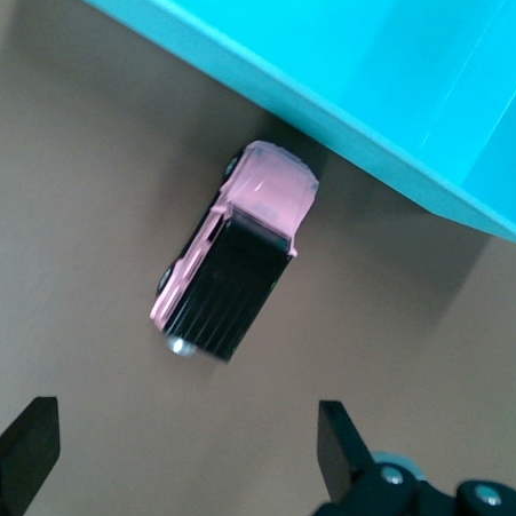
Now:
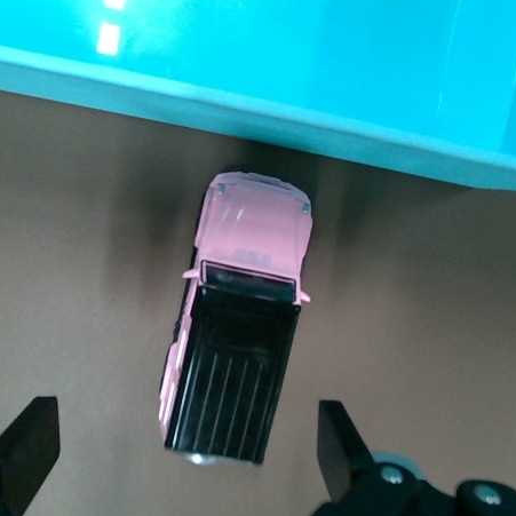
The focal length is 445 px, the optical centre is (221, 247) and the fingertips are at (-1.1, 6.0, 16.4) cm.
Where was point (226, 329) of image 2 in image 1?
[235, 257]
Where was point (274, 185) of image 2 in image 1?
[295, 162]
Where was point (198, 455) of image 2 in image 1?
[181, 343]
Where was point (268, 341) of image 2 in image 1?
[261, 274]
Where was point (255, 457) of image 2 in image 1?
[225, 356]
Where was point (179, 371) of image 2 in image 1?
[187, 277]
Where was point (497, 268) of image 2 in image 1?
[425, 277]
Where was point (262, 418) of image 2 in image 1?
[239, 329]
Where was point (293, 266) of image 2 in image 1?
[292, 227]
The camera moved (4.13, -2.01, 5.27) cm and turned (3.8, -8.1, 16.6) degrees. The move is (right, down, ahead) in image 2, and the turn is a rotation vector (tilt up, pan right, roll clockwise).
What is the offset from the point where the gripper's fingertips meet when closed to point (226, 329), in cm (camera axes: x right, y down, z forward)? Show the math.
Match in image 1: (235, 257)
Lens distortion: small
With the camera's turn undone = (235, 257) rotated by (-3.8, 8.1, -16.6) degrees = (305, 273)
Shift in x = 305 − 226 = 79 px
Pixels from centre = 305 − 221 = 84 px
Depth = (focal length × move right − pixels from centre × move ahead) / shift = (445 × 4.13 − 84 × 5.27) / 79 = (1837.85 − 442.68) / 79 = 1395.17 / 79 = 17.7 cm
Right of the camera = (x − centre x) × depth / focal length = (226 − 221) × 17.7 / 445 = 0.2 cm
Down from the camera = (y − centre y) × depth / focal length = (329 − 247) × 17.7 / 445 = 3.3 cm
Offset = (right, down, depth) − fingertips = (0.2, 3.3, 17.7) − (-1.1, 6.0, 16.4) = (1.3, -2.7, 1.3) cm
Between the fingers? no
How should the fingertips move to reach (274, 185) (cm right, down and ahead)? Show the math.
Match in image 1: (295, 162)
Lens distortion: small
With the camera's turn undone = (295, 162) rotated by (-3.8, 8.1, -16.6) degrees = (335, 163)
Shift in x = 335 − 274 = 61 px
Pixels from centre = 335 − 221 = 114 px
Depth = (focal length × move right − pixels from centre × move ahead) / shift = (445 × 4.13 − 114 × 5.27) / 61 = (1837.85 − 600.78) / 61 = 1237.07 / 61 = 20.3 cm
Right of the camera = (x − centre x) × depth / focal length = (274 − 221) × 20.3 / 445 = 2.4 cm
Down from the camera = (y − centre y) × depth / focal length = (185 − 247) × 20.3 / 445 = -2.8 cm
Offset = (right, down, depth) − fingertips = (2.4, -2.8, 20.3) − (-1.1, 6.0, 16.4) = (3.5, -8.8, 3.9) cm
Between the fingers? no
